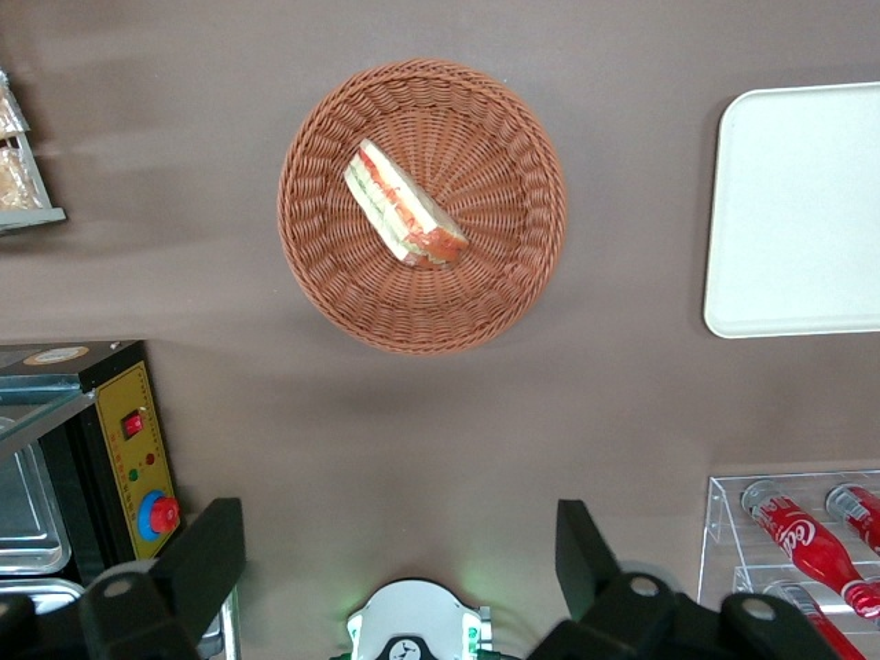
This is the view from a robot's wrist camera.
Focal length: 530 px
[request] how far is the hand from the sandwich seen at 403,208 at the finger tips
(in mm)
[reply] about 362 millimeters
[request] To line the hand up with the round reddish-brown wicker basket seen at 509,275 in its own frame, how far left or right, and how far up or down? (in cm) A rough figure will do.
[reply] 9 centimeters right, then 5 centimeters up
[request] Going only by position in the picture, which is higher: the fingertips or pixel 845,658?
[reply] the fingertips
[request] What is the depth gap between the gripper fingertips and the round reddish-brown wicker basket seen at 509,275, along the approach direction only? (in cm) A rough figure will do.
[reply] about 44 centimeters
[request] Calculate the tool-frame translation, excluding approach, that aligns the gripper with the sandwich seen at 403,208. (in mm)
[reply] 22 millimeters left, then 114 millimeters up
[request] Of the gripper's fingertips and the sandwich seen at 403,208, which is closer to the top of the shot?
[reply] the sandwich seen at 403,208
